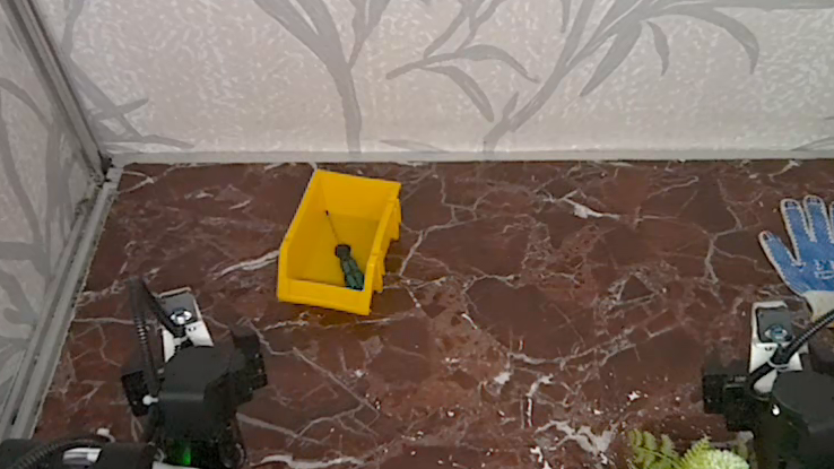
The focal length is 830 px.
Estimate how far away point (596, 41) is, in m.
1.136
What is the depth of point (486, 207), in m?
1.183
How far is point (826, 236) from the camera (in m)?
1.141
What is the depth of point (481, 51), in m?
1.139
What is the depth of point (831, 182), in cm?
121.6
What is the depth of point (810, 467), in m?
0.714
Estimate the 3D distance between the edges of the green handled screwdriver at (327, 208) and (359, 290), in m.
0.152
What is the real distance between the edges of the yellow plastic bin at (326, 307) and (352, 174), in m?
0.184
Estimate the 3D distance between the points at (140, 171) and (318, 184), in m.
0.308
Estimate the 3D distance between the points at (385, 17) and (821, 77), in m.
0.620
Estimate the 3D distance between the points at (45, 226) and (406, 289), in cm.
51.2
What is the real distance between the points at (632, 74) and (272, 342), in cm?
61.6
